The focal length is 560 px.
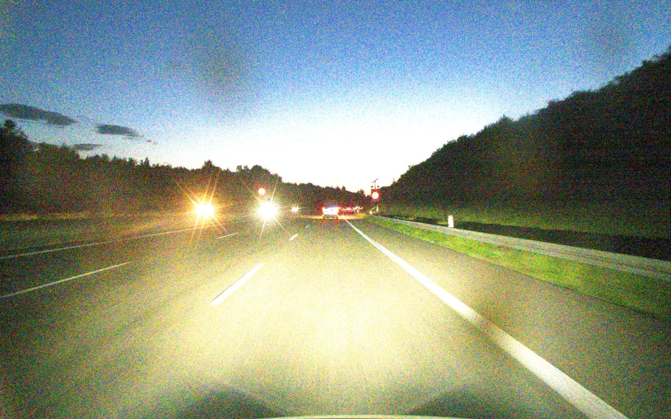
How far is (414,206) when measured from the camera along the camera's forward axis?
69739 millimetres

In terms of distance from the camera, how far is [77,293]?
965 cm

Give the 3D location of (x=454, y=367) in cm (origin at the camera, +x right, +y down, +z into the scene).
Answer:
(111, 150, 552)

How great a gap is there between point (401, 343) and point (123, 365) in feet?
9.72

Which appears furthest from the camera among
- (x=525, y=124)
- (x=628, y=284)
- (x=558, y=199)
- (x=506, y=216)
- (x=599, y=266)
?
(x=525, y=124)

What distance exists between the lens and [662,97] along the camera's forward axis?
1219 inches

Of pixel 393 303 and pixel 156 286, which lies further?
pixel 156 286

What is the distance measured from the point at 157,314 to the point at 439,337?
156 inches

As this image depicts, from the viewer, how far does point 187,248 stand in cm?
2002

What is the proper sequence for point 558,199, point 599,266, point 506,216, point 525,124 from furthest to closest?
point 525,124 > point 506,216 > point 558,199 > point 599,266

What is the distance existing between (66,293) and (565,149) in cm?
3247

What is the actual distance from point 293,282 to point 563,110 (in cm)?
5707

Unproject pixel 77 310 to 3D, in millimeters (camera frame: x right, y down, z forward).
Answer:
(-3827, 1442, 8199)

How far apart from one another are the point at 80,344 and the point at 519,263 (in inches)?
472

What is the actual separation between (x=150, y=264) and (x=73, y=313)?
262 inches

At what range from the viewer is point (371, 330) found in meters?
6.97

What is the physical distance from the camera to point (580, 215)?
22319 millimetres

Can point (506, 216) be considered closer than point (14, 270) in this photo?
No

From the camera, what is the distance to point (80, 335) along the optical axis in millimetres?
6656

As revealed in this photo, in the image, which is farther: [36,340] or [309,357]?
[36,340]

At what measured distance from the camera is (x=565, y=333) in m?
7.03

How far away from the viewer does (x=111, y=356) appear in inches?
225

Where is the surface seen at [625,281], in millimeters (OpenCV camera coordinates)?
(5562, 1409, 11029)
